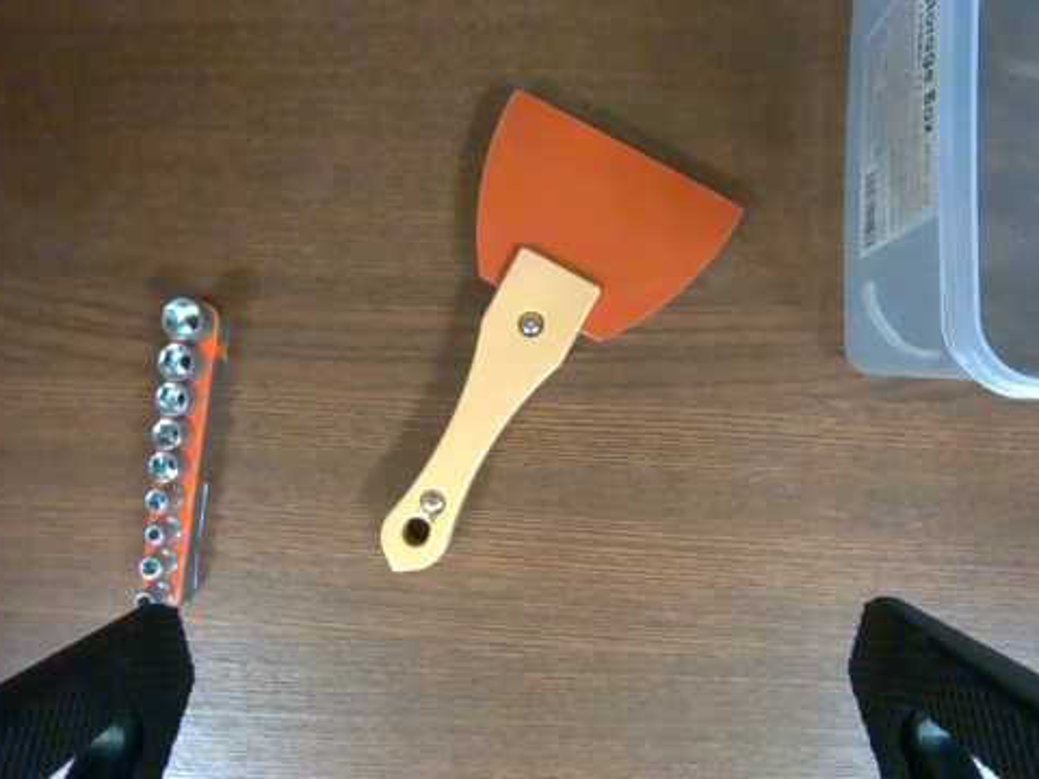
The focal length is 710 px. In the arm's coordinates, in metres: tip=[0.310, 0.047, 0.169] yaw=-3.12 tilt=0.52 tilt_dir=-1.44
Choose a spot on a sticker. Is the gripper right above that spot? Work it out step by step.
Sticker: pixel (897, 126)
Spot straight below the gripper: (550, 503)
Offset right in the picture: about 0.109 m
Offset up in the picture: about 0.125 m
Picture right, in the arm's axes = (cos(yaw), sin(yaw)) = (cos(-3.12), sin(-3.12)) = (-1.000, -0.022)
Picture up, in the arm's axes = (-sin(yaw), cos(yaw)) = (0.022, -1.000)
Move = offset right * picture right + offset up * picture up = 0.109 * (-1.000, -0.022) + 0.125 * (0.022, -1.000) = (-0.106, -0.127) m
Goal = tip + move = (0.310, 0.047) + (-0.106, -0.127) = (0.204, -0.080) m
Length of the move = sqrt((-0.106)^2 + (-0.127)^2) = 0.165 m
Lined up (within 0.02 m)? 0.165 >= 0.02, so no
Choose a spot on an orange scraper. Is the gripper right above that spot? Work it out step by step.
Orange scraper: pixel (602, 230)
Spot straight below the gripper: (550, 503)
Offset right in the picture: about 0.019 m
Offset up in the picture: about 0.104 m
Picture right, in the arm's axes = (cos(yaw), sin(yaw)) = (cos(-3.12), sin(-3.12)) = (-1.000, -0.022)
Picture up, in the arm's axes = (-sin(yaw), cos(yaw)) = (0.022, -1.000)
Move = offset right * picture right + offset up * picture up = 0.019 * (-1.000, -0.022) + 0.104 * (0.022, -1.000) = (-0.017, -0.104) m
Goal = tip + move = (0.310, 0.047) + (-0.017, -0.104) = (0.293, -0.057) m
Length of the move = sqrt((-0.017)^2 + (-0.104)^2) = 0.105 m
Lined up (within 0.02 m)? 0.105 >= 0.02, so no
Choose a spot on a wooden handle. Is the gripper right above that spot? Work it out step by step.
Wooden handle: pixel (546, 299)
Spot straight below the gripper: (550, 503)
Offset right in the picture: about -0.001 m
Offset up in the picture: about 0.077 m
Picture right, in the arm's axes = (cos(yaw), sin(yaw)) = (cos(-3.12), sin(-3.12)) = (-1.000, -0.022)
Picture up, in the arm's axes = (-sin(yaw), cos(yaw)) = (0.022, -1.000)
Move = offset right * picture right + offset up * picture up = -0.001 * (-1.000, -0.022) + 0.077 * (0.022, -1.000) = (0.003, -0.077) m
Goal = tip + move = (0.310, 0.047) + (0.003, -0.077) = (0.313, -0.030) m
Length of the move = sqrt(0.003^2 + (-0.077)^2) = 0.077 m
Lined up (within 0.02 m)? 0.077 >= 0.02, so no
